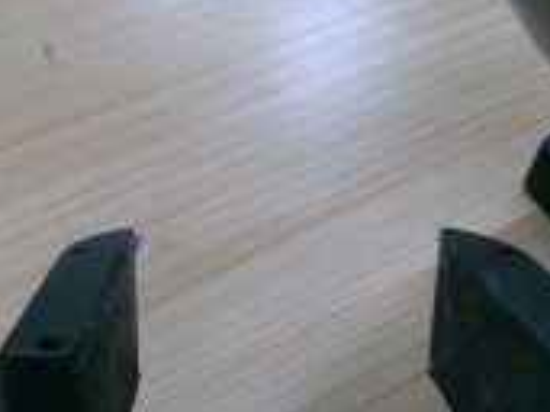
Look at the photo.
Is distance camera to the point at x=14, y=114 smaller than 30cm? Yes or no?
yes

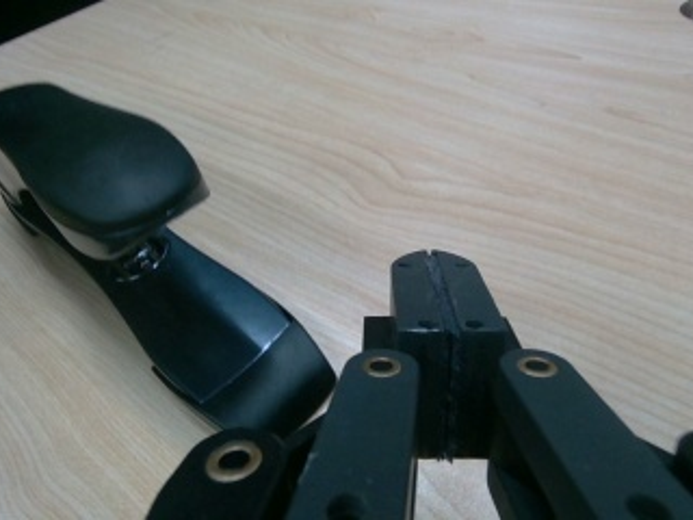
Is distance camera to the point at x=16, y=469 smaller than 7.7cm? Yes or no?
no

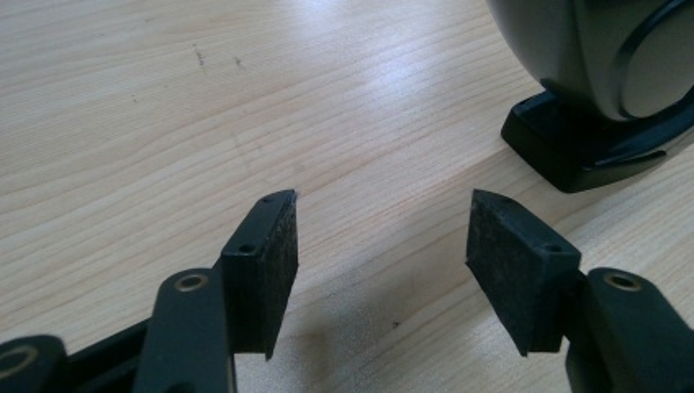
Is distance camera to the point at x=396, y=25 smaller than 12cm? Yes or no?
no

